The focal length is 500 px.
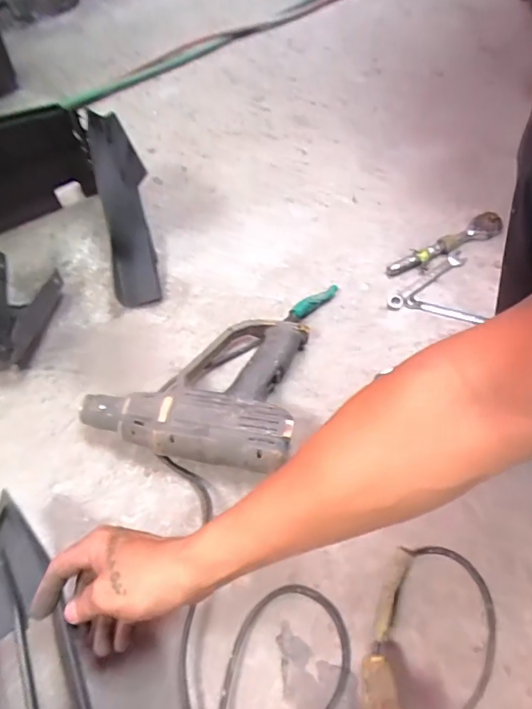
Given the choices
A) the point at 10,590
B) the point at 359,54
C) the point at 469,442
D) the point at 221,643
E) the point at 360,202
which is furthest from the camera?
the point at 359,54

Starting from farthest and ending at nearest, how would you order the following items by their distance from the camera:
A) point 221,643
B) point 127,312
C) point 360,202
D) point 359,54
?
point 359,54 > point 360,202 > point 127,312 > point 221,643

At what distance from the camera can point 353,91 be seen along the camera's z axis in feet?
2.842

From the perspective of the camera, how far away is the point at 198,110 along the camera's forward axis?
829 mm

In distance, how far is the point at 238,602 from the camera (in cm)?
48.7

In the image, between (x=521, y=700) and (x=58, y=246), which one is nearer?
(x=521, y=700)

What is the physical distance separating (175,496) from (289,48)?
0.825 meters

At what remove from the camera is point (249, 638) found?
47.8 cm

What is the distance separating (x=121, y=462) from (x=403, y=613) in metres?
0.339

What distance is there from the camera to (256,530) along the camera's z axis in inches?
13.56

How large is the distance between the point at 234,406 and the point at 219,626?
212 millimetres

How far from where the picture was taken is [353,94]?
2.837ft

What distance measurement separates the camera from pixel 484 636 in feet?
1.590

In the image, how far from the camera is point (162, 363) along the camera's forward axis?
628mm

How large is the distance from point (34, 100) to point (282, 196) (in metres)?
0.479

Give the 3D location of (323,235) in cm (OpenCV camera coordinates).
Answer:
(8.4, -17.4, 72.8)

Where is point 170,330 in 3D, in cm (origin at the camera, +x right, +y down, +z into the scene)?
(-12.5, -3.1, 64.9)

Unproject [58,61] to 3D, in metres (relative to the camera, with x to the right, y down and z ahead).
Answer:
(-0.380, -0.536, 0.909)

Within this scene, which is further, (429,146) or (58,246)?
(429,146)

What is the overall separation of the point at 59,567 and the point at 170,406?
0.593 ft

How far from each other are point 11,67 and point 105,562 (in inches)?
32.96

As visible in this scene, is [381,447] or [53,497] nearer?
[381,447]

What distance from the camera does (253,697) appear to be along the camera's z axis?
459 mm
